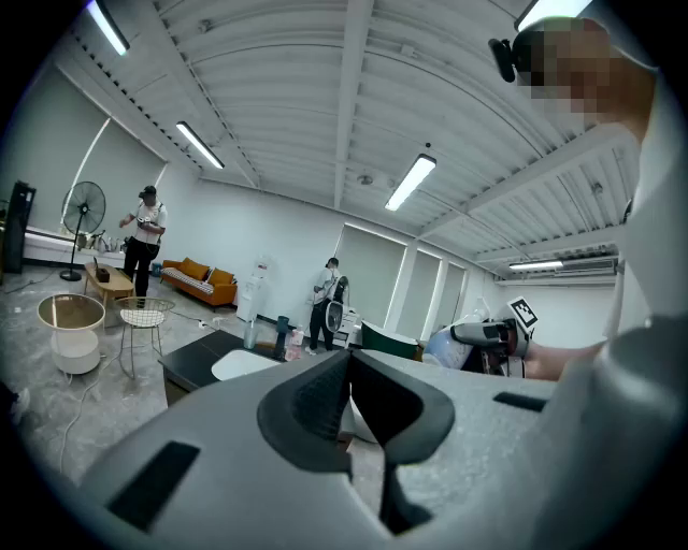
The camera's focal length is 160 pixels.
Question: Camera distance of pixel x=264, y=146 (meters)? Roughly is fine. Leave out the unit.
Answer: 1.9

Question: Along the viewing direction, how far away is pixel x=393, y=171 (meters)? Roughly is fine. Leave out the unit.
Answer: 1.9

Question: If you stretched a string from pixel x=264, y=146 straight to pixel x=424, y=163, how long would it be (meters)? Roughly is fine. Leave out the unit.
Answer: 2.2

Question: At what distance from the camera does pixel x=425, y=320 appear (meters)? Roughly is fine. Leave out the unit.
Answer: 3.5

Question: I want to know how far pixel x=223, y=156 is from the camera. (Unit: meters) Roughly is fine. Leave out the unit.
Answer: 2.3

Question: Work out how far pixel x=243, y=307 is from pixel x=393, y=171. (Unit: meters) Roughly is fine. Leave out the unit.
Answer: 3.3

